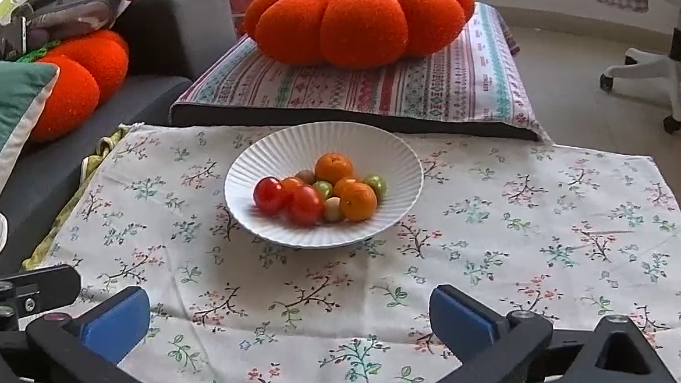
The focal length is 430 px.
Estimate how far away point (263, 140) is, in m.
0.527
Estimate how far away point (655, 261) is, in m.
0.327
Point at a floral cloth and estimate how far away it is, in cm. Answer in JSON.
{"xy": [572, 235], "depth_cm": 38.4}
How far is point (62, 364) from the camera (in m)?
0.065
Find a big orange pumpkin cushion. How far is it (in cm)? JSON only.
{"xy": [349, 17], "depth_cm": 53.4}
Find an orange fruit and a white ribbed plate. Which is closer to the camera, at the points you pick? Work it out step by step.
Orange fruit: at (358, 201), depth ~ 42.1 cm
White ribbed plate: at (287, 151), depth ~ 52.4 cm
Comparison: 42.1 < 52.4
Closer: orange fruit
